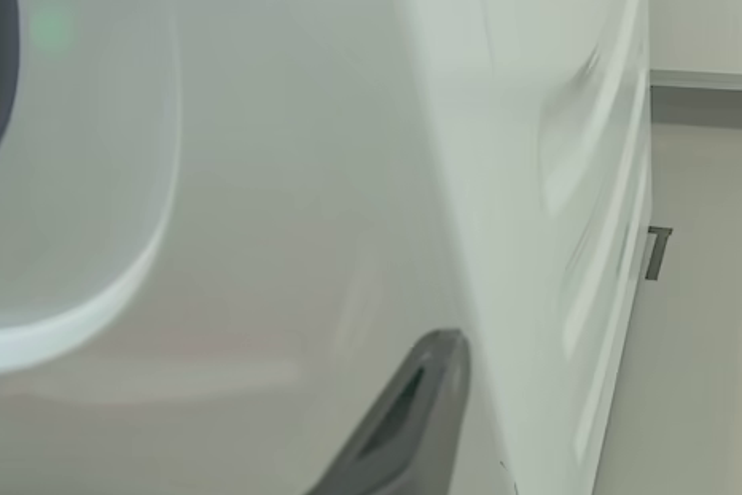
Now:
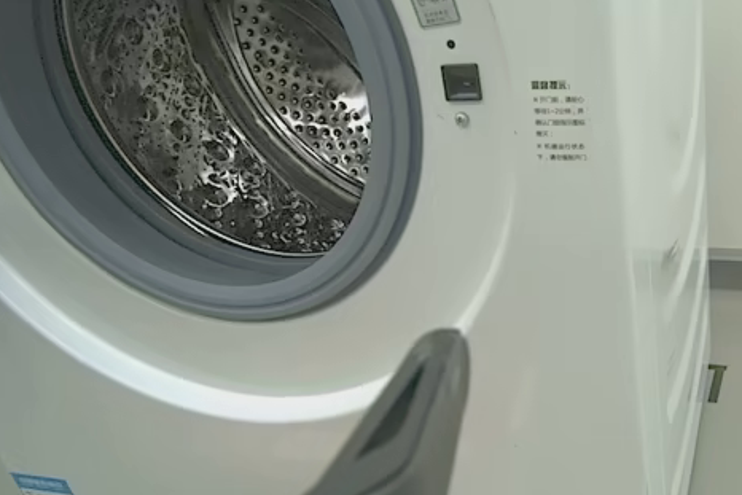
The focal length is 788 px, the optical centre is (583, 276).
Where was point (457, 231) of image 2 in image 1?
[112, 57]
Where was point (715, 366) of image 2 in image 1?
[658, 230]
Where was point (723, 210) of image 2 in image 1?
[675, 24]
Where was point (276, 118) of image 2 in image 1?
out of view
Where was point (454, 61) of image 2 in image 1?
out of view
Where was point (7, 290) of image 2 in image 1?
out of view
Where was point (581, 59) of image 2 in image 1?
out of view
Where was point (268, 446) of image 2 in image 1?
out of view
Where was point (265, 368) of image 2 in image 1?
out of view
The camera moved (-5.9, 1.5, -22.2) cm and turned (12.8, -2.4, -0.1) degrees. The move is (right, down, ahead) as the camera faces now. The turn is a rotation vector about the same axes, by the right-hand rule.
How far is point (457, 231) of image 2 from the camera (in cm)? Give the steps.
In image 1: (112, 57)
Lens distortion: small
Corrected for the turn = (112, 57) rotated by (-12.8, 2.4, 0.1) degrees = (171, 241)
Shift in x = 171 - 457 = -286 px
Pixels from centre = 171 - 583 = -412 px
Depth = (focal length * move right - pixels from centre * move ahead) / shift = (788 * (-5.9) - (-412) * (-22.2)) / (-286) = (-4649.2 - 9146.4) / (-286) = -13795.6 / (-286) = 48.2 cm
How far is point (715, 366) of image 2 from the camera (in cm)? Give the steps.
In image 1: (658, 230)
Lens distortion: small
Corrected for the turn = (658, 230) rotated by (-12.8, 2.4, 0.1) degrees = (693, 408)
Shift in y = 408 - 366 = 42 px
Pixels from centre = 408 - 276 = 132 px
Depth = (focal length * move down - pixels from centre * move ahead) / shift = (788 * 1.5 - 132 * (-22.2)) / 42 = (1182 - (-2930.4)) / 42 = 4112.4 / 42 = 97.9 cm
